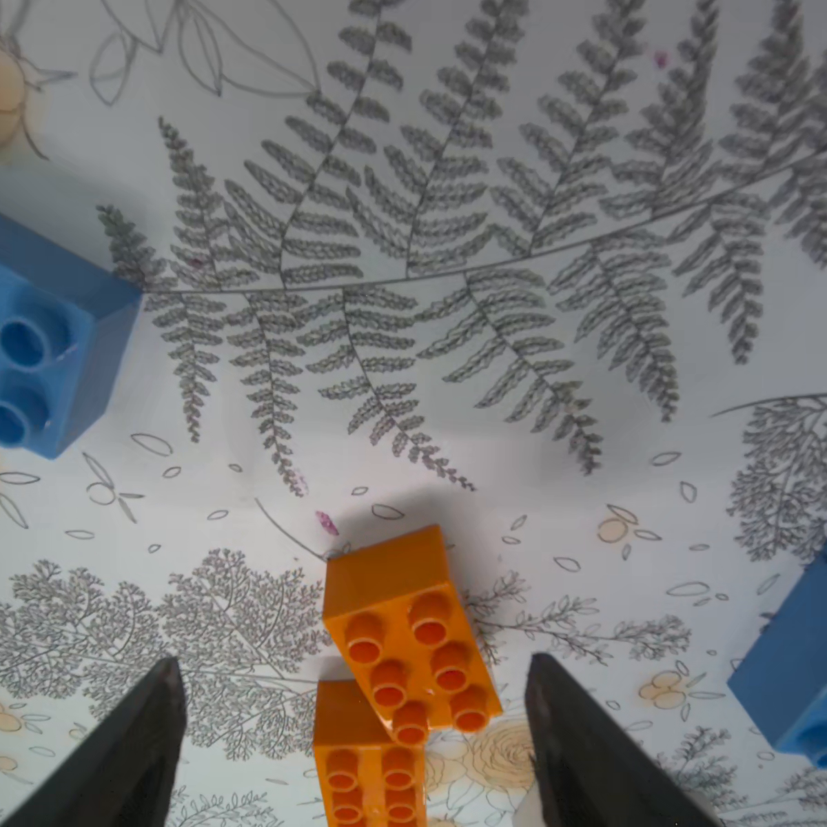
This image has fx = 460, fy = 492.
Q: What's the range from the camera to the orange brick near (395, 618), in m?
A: 0.108 m
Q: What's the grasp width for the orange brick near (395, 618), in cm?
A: 3.0 cm
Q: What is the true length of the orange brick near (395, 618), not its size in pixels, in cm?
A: 4.9 cm
